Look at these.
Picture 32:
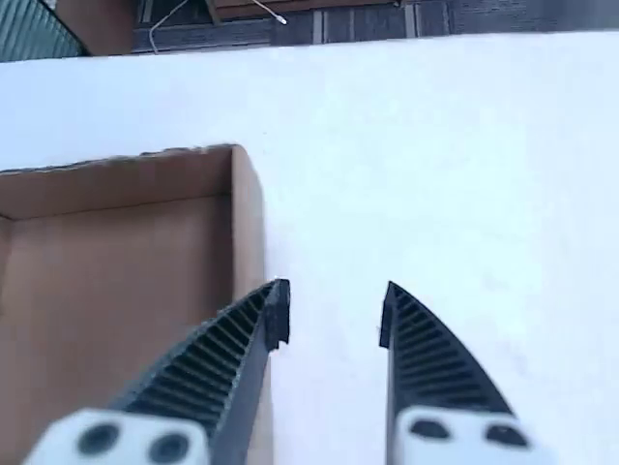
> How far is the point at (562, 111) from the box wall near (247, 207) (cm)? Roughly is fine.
18 cm
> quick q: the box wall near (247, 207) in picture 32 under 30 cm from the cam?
yes
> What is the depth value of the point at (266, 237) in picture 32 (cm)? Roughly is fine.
23 cm
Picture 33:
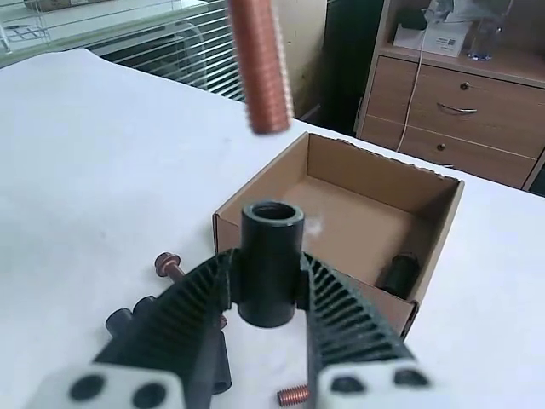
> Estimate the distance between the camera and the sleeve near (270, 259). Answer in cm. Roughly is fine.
12 cm
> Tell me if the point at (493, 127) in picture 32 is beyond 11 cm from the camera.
yes
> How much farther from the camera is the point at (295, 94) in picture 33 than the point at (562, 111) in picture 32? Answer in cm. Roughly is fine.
105 cm
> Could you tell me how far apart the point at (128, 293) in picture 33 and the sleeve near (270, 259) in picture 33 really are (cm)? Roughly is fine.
20 cm
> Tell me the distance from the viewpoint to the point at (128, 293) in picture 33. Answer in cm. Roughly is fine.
29 cm
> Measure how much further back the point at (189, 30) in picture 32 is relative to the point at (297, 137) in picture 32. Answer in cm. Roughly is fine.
90 cm
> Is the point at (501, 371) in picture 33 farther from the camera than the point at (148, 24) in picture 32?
no
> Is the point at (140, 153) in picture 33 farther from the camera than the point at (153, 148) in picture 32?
yes
